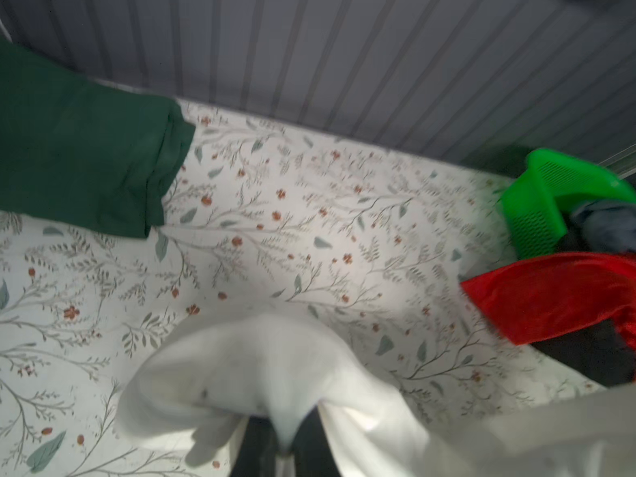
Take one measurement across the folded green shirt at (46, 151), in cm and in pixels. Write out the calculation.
Real size ≈ 19.3 cm
Edge pixels: (25, 214), (74, 73)
Apparent size = √((74 - 25)² + (214 - 73)²) = 149 px
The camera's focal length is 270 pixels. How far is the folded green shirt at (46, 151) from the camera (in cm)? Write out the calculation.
Depth = focal length × real size / apparent size = 270 × 19.3 / 149 = 35.0 cm
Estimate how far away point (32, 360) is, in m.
0.275
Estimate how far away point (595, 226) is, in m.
0.505
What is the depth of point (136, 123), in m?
0.365
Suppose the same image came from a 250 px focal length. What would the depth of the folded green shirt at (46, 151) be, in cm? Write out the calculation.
Depth = focal length × real size / apparent size = 250 × 19.3 / 149 = 32.4 cm
